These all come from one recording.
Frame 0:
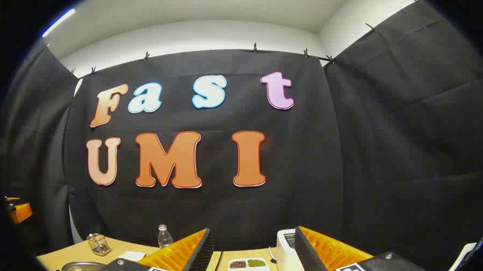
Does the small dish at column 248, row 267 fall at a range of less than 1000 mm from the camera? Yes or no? Yes
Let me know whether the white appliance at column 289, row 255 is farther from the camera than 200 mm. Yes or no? Yes
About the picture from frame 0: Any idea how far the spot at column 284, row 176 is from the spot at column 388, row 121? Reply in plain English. Straight line: 637 mm.
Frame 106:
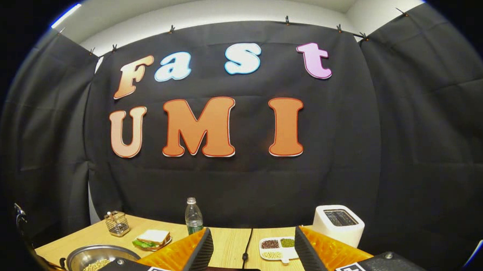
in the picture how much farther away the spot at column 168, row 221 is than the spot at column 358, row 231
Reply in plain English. Looks like 444 mm.
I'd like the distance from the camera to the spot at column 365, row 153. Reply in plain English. Depth: 721 mm.
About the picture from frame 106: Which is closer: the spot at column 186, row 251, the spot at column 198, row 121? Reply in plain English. The spot at column 186, row 251.
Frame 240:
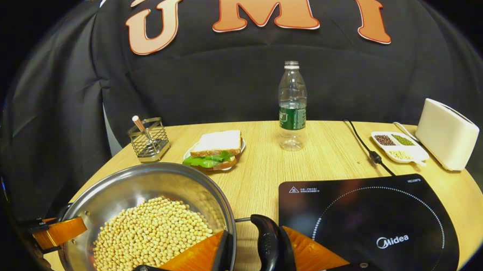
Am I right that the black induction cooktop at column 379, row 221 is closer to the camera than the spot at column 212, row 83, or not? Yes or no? Yes
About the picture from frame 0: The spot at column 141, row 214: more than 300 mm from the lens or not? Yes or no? Yes
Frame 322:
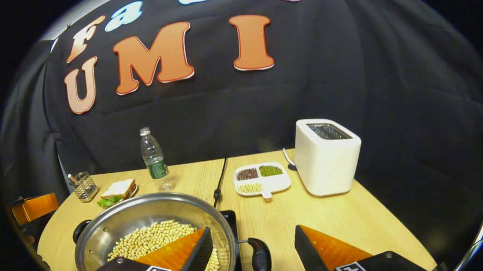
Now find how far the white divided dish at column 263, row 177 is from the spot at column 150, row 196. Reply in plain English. Somewhere around 318 mm.
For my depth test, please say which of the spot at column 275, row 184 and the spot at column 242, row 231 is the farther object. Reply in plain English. It's the spot at column 275, row 184.
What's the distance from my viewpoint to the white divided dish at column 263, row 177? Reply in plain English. Roughly 491 mm.
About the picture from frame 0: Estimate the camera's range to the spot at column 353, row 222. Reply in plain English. It's about 665 mm away.
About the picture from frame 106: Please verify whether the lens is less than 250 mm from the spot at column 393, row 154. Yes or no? No
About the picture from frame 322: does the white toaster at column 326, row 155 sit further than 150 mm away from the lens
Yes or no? Yes
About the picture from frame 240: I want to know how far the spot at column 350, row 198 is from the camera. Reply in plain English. That's 192 mm.
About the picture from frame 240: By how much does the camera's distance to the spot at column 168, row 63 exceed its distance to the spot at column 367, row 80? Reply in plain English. 86 mm, approximately.
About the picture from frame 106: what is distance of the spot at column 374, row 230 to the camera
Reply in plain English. The camera is 572 mm from the spot at column 374, row 230.
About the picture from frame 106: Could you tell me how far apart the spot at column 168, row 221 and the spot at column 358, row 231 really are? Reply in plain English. That's roughly 873 mm.
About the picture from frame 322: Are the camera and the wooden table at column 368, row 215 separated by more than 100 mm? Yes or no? Yes
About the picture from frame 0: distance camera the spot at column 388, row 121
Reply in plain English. About 614 mm from the camera.
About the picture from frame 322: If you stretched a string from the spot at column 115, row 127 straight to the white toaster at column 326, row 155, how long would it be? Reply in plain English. It comes to 835 mm.
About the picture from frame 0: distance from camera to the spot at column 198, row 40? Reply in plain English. About 1274 mm.
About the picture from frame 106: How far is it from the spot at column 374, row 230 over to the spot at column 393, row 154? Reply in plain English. Around 475 mm.
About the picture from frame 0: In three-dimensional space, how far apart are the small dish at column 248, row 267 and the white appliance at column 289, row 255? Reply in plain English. Around 227 mm, point to point.
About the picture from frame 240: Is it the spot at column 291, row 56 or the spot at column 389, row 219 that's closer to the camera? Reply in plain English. Closer: the spot at column 389, row 219
